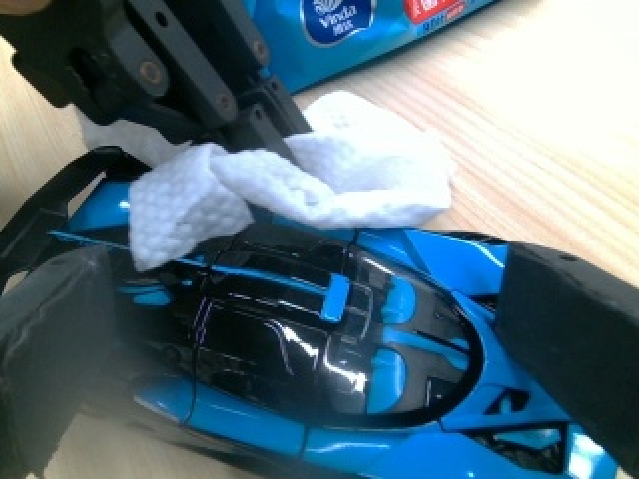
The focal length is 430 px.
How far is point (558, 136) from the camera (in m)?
0.164
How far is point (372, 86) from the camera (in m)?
0.195
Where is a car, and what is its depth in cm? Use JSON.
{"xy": [312, 360], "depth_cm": 9.1}
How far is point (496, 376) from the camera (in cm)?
8.5
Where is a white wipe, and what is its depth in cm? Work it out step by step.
Position in the image: (368, 174)
Edges: (130, 196), (444, 151)
Size in the image = √((444 − 130)² + (196 − 151)²) = 317 px
Actual size ≈ 8.2 cm
Depth = focal length × actual size / size in the image = 430 × 8.2 / 317 = 11.1 cm
